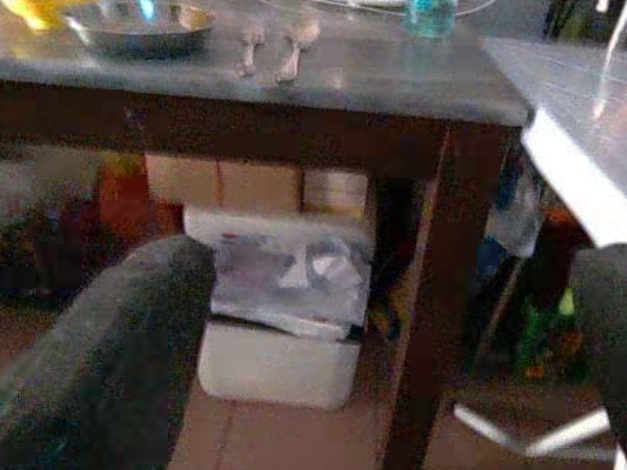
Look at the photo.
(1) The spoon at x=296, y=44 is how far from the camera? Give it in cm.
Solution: 63.3 cm
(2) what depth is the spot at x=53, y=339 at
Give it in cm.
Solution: 6.9 cm
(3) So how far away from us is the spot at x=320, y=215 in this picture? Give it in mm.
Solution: 1146 mm
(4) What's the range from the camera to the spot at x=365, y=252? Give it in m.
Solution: 1.114 m
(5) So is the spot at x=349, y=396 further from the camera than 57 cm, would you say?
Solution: Yes
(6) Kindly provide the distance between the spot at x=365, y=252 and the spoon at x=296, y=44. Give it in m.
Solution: 0.556 m
